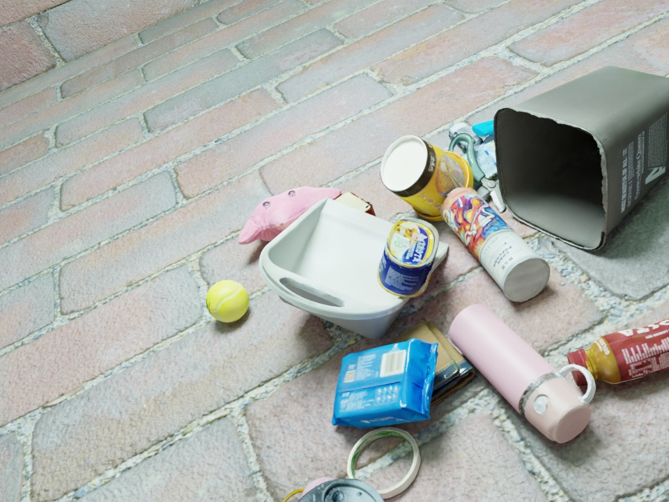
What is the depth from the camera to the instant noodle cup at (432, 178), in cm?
102.3
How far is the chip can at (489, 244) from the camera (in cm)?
93.2
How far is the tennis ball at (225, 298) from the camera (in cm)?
100.1
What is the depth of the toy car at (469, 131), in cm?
119.7
